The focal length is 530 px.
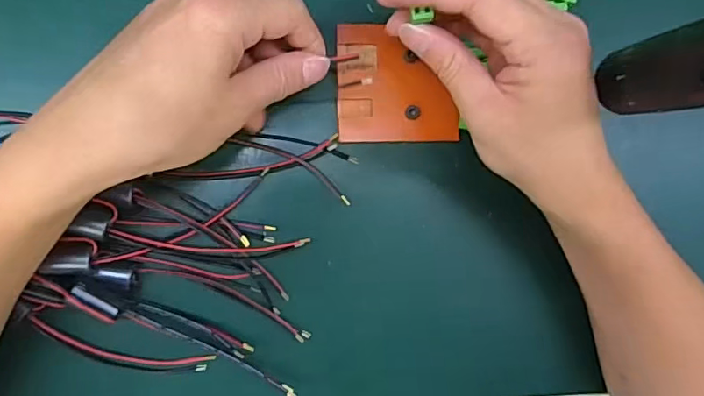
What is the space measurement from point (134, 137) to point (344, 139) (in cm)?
13.9

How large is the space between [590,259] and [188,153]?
0.736 feet

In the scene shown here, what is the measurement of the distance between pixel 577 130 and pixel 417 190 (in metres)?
0.11

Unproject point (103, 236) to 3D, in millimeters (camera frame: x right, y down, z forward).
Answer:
(-136, 21, 284)

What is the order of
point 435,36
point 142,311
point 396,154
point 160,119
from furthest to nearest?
point 396,154 → point 142,311 → point 435,36 → point 160,119

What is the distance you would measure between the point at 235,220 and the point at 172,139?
102 millimetres

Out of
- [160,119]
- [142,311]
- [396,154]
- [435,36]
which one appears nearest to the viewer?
[160,119]

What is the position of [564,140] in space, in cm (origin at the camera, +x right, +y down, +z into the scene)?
(10.2, -2.8, 25.9)

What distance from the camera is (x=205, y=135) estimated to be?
0.24m

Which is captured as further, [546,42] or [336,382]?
[336,382]

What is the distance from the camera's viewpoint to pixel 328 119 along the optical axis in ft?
1.09

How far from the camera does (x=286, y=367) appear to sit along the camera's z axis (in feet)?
1.07

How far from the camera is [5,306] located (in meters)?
0.26

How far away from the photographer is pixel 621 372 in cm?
33.0

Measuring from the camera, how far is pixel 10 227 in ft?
0.71

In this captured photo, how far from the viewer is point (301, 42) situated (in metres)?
0.28

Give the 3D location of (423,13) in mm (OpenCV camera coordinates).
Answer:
(36, -92, 267)

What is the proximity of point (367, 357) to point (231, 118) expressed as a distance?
0.17m

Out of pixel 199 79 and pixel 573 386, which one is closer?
pixel 199 79

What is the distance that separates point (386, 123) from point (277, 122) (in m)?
0.07

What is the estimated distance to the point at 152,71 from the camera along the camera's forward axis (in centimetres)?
22.2

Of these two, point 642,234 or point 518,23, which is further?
point 642,234

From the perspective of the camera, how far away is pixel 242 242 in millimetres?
318
